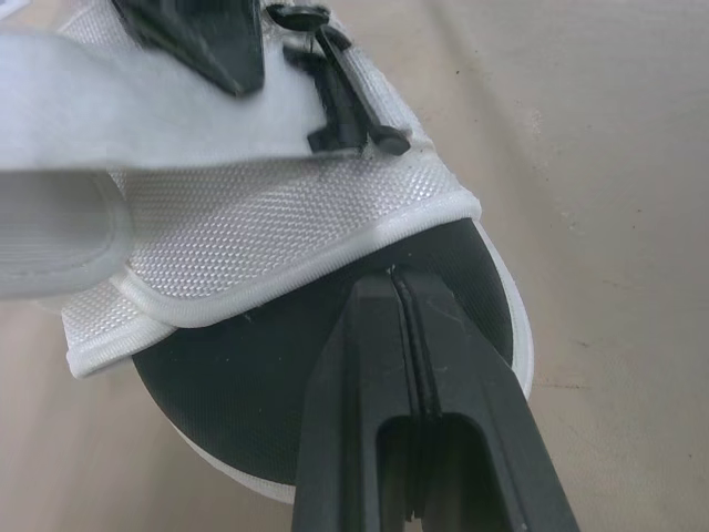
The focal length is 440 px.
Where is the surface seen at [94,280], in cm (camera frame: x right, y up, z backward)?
(-6.2, -0.4, -10.3)

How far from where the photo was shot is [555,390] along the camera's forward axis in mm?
97

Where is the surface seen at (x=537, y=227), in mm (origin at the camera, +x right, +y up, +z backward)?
(50, 11, -121)

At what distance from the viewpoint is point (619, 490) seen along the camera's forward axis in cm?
8.4

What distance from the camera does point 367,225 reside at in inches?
3.83

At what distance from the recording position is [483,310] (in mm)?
97

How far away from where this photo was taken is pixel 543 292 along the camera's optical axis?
4.34 inches

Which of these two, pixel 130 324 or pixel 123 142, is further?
pixel 130 324

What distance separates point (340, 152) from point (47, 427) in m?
0.141

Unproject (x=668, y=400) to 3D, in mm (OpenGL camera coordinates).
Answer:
(65, -28, -89)

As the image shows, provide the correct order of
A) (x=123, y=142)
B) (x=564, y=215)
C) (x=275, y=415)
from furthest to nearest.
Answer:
(x=564, y=215) → (x=275, y=415) → (x=123, y=142)

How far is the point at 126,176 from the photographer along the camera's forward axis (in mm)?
109

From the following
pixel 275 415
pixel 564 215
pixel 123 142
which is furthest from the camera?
pixel 564 215

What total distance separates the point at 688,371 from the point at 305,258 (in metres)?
0.086

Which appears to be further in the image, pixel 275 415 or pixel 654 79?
pixel 654 79

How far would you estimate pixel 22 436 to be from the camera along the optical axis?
15.1 cm

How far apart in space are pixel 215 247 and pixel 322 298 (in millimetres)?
29

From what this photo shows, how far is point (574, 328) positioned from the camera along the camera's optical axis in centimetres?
10.3

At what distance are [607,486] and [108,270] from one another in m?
0.119

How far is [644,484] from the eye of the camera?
0.274 feet

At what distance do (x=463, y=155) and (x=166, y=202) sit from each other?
93 mm

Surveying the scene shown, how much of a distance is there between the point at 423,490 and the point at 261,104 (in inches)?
3.01
